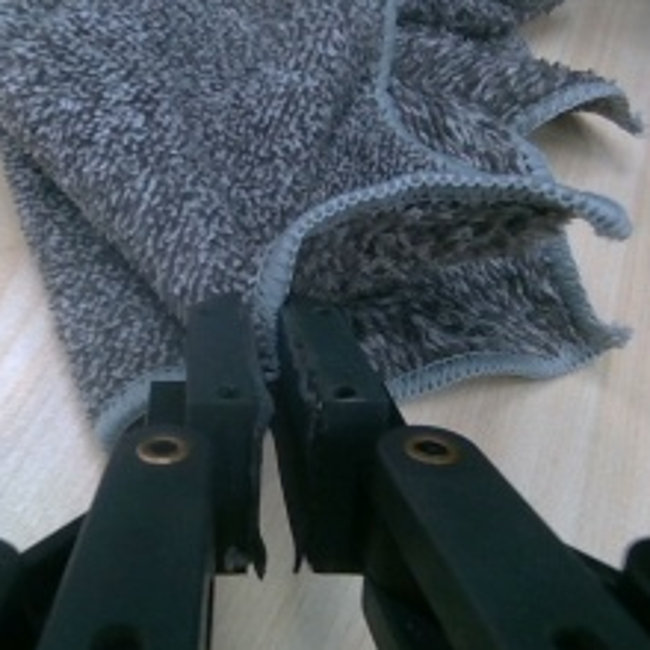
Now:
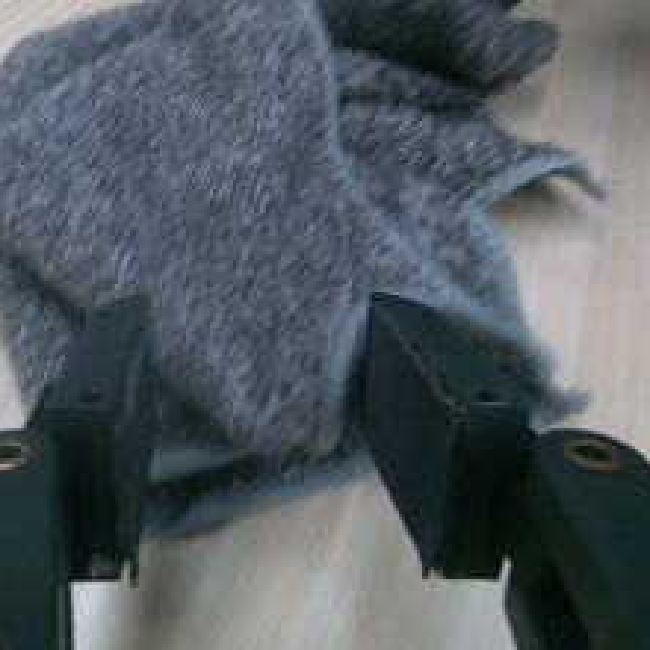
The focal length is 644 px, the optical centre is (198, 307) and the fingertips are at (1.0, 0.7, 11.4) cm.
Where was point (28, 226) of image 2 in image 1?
[53, 130]
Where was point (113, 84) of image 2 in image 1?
out of view
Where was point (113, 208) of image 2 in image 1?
[148, 121]
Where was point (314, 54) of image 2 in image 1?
out of view
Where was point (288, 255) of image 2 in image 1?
[326, 187]
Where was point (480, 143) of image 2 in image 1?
[521, 68]
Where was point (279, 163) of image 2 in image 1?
[333, 93]
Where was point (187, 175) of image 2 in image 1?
[233, 93]
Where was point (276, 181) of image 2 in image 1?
[328, 110]
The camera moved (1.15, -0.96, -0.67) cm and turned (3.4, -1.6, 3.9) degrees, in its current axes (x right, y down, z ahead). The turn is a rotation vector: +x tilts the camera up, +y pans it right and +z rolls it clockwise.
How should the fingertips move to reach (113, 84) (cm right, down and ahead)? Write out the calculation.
In image 1: out of view, so can't triangulate
Depth by eye ≈ 17.3 cm
Right of the camera = (x − centre x) × depth ÷ focal length = (113 − 198) × 17.3 ÷ 644 = -2.3 cm
Down from the camera = (y − centre y) × depth ÷ focal length = (84 − 307) × 17.3 ÷ 644 = -6.0 cm
From the fingertips = (right, down, depth) − fingertips = (-2.3, -6.0, 17.3) − (1.0, 0.7, 11.4) = (-3.3, -6.7, 5.9) cm
Is that point where the fingertips would close? no
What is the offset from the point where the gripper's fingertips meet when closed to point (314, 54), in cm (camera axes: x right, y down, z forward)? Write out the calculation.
In image 1: out of view, so can't triangulate
Depth by eye ≈ 16.4 cm
Right of the camera = (x − centre x) × depth ÷ focal length = (314 − 198) × 16.4 ÷ 644 = 3.0 cm
Down from the camera = (y − centre y) × depth ÷ focal length = (54 − 307) × 16.4 ÷ 644 = -6.4 cm
From the fingertips = (right, down, depth) − fingertips = (3.0, -6.4, 16.4) − (1.0, 0.7, 11.4) = (2.0, -7.1, 5.0) cm
Is that point where the fingertips would close? no
